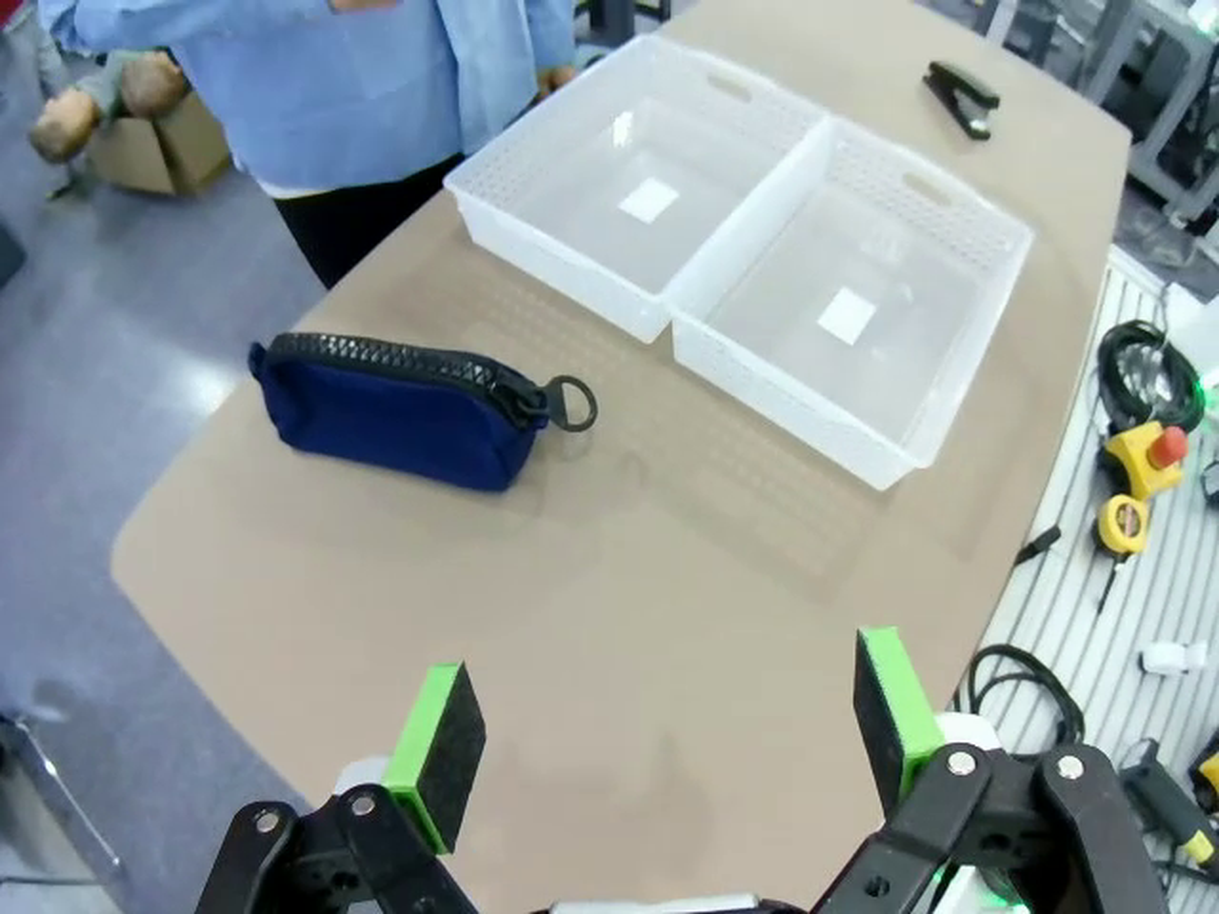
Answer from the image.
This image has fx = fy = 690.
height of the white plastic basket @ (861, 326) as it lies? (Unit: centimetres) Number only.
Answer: 7.2
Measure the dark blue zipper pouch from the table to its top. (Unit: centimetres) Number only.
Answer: 10.0
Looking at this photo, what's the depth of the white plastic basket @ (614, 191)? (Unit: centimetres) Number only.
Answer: 60.9
